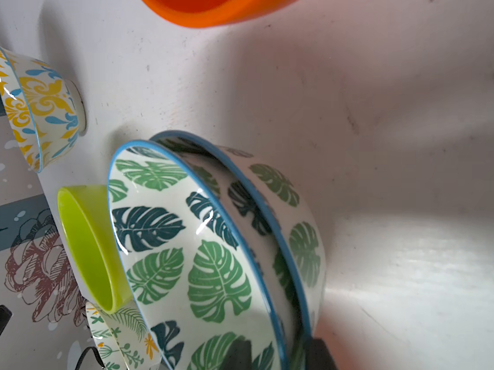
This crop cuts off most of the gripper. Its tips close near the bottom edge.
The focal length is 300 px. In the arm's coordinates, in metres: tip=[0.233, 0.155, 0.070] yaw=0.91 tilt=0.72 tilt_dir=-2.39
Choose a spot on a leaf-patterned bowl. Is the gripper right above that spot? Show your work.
Leaf-patterned bowl: pixel (193, 276)
Spot straight below the gripper: (366, 263)
Offset right in the picture ≈ -0.084 m
Offset up in the picture ≈ -0.024 m
Picture right, in the arm's axes = (cos(yaw), sin(yaw)) = (cos(0.91), sin(0.91)) = (0.614, 0.790)
Picture up, in the arm's axes = (-sin(yaw), cos(yaw)) = (-0.790, 0.614)
Move = offset right × picture right + offset up × picture up = -0.084 × (0.614, 0.790) + (-0.024) × (-0.790, 0.614) = (-0.033, -0.081) m
New position = tip + move = (0.233, 0.155) + (-0.033, -0.081) = (0.200, 0.074) m
Length of the move = √((-0.033)² + (-0.081)²) = 0.087 m
Lined up (within 0.02 m)? 0.087 ≥ 0.02, so no
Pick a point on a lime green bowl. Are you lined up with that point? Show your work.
Lime green bowl: pixel (82, 201)
Spot straight below the gripper: (366, 263)
Offset right in the picture ≈ -0.205 m
Offset up in the picture ≈ -0.010 m (as if seen from straight overhead; perspective puts the point's pixel above the landing spot)
Picture right, in the arm's axes = (cos(yaw), sin(yaw)) = (cos(0.91), sin(0.91)) = (0.614, 0.790)
Picture up, in the arm's axes = (-sin(yaw), cos(yaw)) = (-0.790, 0.614)
Move = offset right × picture right + offset up × picture up = -0.205 × (0.614, 0.790) + (-0.010) × (-0.790, 0.614) = (-0.118, -0.168) m
New position = tip + move = (0.233, 0.155) + (-0.118, -0.168) = (0.115, -0.013) m
Length of the move = √((-0.118)² + (-0.168)²) = 0.205 m
Lined up (within 0.02 m)? 0.205 ≥ 0.02, so no
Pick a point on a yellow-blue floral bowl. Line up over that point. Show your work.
Yellow-blue floral bowl: pixel (41, 98)
Spot straight below the gripper: (366, 263)
Offset right in the picture ≈ -0.307 m
Offset up in the picture ≈ 0.055 m
Picture right, in the arm's axes = (cos(yaw), sin(yaw)) = (cos(0.91), sin(0.91)) = (0.614, 0.790)
Picture up, in the arm's axes = (-sin(yaw), cos(yaw)) = (-0.790, 0.614)
Move = offset right × picture right + offset up × picture up = -0.307 × (0.614, 0.790) + 0.055 × (-0.790, 0.614) = (-0.232, -0.209) m
New position = tip + move = (0.233, 0.155) + (-0.232, -0.209) = (0.001, -0.054) m
Length of the move = √((-0.232)² + (-0.209)²) = 0.312 m
Lined up already (within 0.02 m)? 0.312 ≥ 0.02, so no
